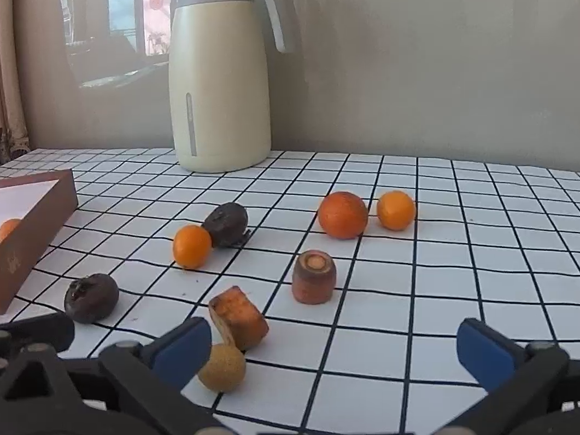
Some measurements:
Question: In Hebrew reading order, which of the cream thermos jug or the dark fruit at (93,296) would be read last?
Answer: The dark fruit

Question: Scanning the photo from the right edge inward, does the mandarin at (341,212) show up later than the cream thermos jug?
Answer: No

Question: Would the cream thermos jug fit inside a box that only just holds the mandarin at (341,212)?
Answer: No

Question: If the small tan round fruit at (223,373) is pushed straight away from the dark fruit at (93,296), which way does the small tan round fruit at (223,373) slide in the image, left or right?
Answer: Right

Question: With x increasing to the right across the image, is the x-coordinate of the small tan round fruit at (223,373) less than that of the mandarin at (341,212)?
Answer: Yes

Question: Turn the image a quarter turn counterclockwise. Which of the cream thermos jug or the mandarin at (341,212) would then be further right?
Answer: The mandarin

